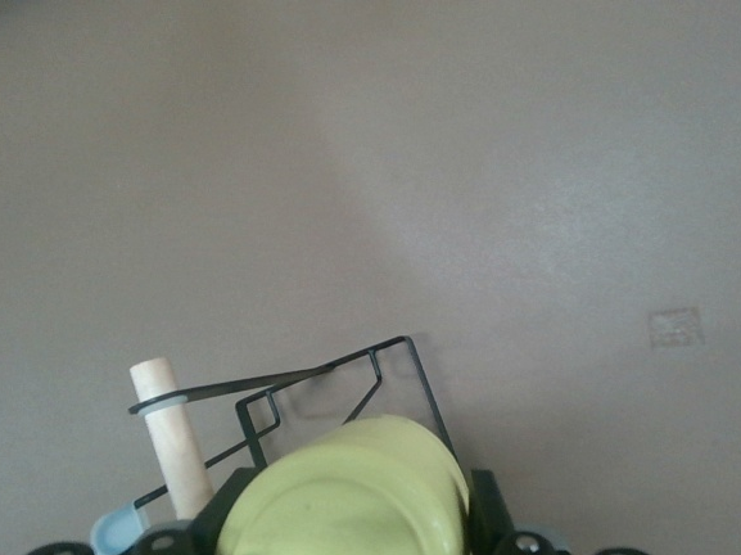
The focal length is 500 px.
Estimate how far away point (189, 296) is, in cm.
36.9
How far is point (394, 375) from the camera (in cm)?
33.4
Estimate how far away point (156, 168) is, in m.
0.380
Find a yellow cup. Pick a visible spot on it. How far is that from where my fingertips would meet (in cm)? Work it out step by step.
Where the fingertips would meet: pixel (367, 491), depth ≈ 16.4 cm
Yellow cup: pixel (349, 527), depth ≈ 11.7 cm
Ahead = object depth − fingertip depth = 11.7 − 16.4 = -4.7 cm
Right of the fingertips ≈ -0.1 cm
Down from the fingertips ≈ -0.9 cm
Straight-line distance = √(ahead² + right² + down²) = √((-4.7)² + (-0.1)² + (-0.9)²) = 4.8 cm
